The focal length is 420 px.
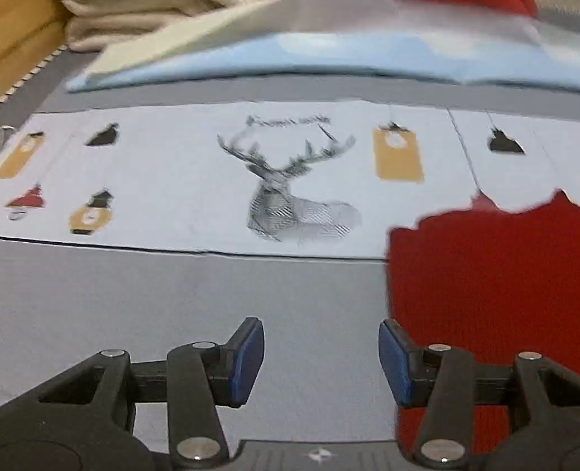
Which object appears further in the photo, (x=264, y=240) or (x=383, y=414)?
(x=264, y=240)

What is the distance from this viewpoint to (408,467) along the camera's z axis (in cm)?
5.6

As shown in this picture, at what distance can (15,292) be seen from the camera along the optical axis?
0.40 metres

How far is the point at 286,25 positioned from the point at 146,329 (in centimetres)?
62.8

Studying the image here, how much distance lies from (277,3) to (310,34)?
9.2cm

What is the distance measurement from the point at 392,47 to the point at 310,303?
56.8 centimetres

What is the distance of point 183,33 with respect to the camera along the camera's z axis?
730 mm

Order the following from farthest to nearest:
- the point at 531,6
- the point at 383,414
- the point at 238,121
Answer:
the point at 531,6 → the point at 238,121 → the point at 383,414

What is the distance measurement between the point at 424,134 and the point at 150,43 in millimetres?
565

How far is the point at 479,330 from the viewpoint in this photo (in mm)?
334

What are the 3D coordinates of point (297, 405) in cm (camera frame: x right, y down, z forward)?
(0.5, 13.6, 31.3)

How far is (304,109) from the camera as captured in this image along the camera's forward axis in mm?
615

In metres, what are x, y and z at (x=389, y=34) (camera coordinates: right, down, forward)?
(0.194, -0.403, 0.749)

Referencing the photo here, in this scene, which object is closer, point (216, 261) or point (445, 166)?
point (216, 261)

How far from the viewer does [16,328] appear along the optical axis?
37.1 cm

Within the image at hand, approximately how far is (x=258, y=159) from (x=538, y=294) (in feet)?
1.22

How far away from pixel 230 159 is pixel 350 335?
292 mm

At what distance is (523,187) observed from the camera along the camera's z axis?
1.541ft

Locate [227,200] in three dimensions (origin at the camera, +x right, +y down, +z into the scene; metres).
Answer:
(-0.074, -0.041, 0.485)

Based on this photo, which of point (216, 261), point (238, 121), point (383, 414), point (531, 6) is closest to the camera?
point (383, 414)

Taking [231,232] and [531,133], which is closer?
[231,232]

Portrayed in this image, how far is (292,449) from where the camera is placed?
62 mm

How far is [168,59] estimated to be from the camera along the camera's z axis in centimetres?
72.6
